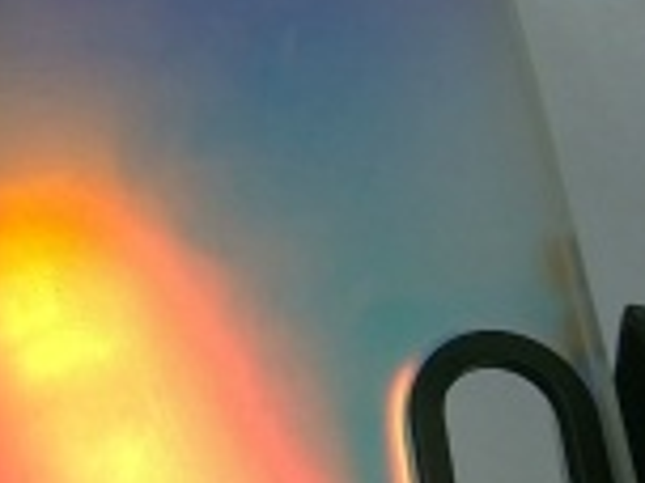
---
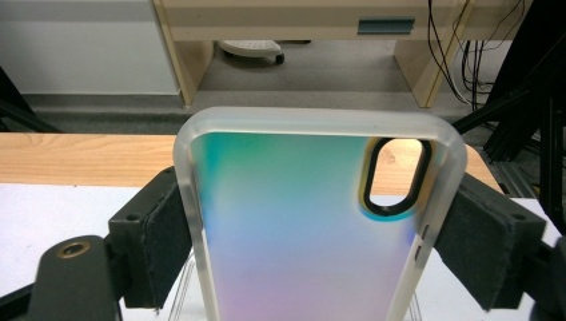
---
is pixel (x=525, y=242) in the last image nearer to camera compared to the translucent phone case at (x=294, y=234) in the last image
yes
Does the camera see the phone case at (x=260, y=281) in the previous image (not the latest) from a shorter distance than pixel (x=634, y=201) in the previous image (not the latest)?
yes
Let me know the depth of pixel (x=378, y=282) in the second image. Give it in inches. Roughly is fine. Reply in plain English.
The depth of pixel (x=378, y=282) in the second image is 4 inches.
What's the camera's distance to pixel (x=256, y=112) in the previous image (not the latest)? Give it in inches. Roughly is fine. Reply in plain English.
Seen from the camera, pixel (x=256, y=112) in the previous image (not the latest) lies at a depth of 4 inches.
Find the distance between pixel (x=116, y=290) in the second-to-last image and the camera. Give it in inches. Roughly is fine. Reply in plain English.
Pixel (x=116, y=290) in the second-to-last image has a depth from the camera of 3 inches.
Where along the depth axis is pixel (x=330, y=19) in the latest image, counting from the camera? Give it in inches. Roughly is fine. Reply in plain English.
Pixel (x=330, y=19) in the latest image lies at roughly 45 inches from the camera.
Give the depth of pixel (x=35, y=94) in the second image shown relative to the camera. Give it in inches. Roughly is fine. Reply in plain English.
The depth at pixel (x=35, y=94) in the second image shown is 57 inches.
